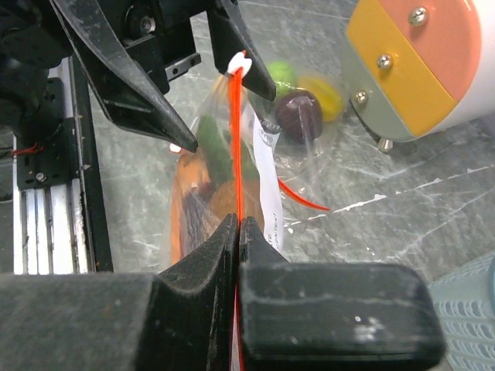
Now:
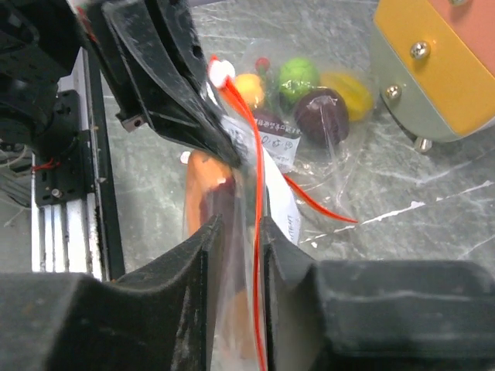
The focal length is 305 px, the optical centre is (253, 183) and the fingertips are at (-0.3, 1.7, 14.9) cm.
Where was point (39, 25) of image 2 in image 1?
[40, 6]
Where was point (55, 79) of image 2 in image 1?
[56, 62]
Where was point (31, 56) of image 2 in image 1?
[34, 37]
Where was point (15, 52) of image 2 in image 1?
[19, 32]
